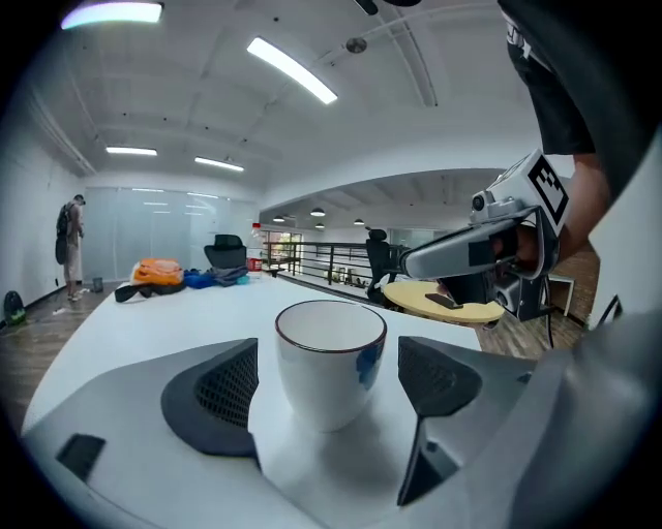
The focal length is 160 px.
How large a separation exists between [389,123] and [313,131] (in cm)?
185.0

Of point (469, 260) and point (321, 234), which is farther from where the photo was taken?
point (321, 234)

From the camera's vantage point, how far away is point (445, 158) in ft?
5.807

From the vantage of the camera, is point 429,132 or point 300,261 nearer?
point 429,132

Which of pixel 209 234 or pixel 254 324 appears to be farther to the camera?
pixel 209 234

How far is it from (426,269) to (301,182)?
14.077ft

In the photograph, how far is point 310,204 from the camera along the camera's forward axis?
529.3 centimetres

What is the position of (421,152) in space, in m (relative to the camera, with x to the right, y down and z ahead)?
(1.406, -1.796, 1.974)

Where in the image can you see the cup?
(329, 362)

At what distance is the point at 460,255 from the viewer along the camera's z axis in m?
0.104

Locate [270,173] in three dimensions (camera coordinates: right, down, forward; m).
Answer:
(-2.108, -3.099, 4.614)

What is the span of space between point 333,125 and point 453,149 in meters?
2.581

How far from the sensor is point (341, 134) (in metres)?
2.831

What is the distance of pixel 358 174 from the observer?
273.4 centimetres

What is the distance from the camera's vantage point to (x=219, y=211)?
13.354 ft

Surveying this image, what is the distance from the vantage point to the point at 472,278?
12.6cm

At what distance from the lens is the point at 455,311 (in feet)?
1.518

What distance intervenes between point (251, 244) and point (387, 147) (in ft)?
9.708
